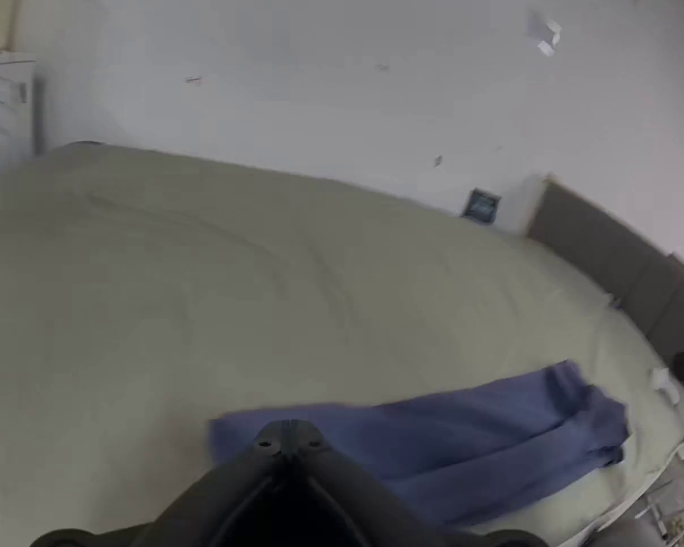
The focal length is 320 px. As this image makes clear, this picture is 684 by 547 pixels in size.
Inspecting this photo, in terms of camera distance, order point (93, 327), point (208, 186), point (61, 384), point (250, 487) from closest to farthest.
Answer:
1. point (250, 487)
2. point (61, 384)
3. point (93, 327)
4. point (208, 186)

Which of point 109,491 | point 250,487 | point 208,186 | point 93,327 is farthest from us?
point 208,186

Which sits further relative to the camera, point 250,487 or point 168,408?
point 168,408

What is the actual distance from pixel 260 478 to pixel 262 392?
21.4cm

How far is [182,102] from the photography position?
93.5 cm

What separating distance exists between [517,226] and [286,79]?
98.3cm

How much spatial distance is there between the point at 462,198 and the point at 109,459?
4.044 feet

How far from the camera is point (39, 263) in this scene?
297mm

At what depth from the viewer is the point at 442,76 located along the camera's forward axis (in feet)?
3.045

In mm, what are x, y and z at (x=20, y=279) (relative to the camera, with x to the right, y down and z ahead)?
(-394, 4, 263)

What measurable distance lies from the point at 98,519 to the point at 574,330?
77.9cm

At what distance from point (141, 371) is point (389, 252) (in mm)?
446

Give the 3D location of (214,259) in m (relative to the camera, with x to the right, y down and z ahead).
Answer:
(-0.173, -0.020, 0.416)

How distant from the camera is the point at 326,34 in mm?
865

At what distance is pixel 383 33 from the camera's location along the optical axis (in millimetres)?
860

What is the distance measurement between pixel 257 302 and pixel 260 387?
0.399 ft

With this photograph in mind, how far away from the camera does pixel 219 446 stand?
0.208m

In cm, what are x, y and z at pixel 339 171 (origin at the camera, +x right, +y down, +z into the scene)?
(-0.4, -36.2, 110.9)

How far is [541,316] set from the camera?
0.562 meters

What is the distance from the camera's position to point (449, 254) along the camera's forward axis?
2.158 ft

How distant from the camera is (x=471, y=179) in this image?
1.109 m

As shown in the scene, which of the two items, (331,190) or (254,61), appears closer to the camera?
(331,190)
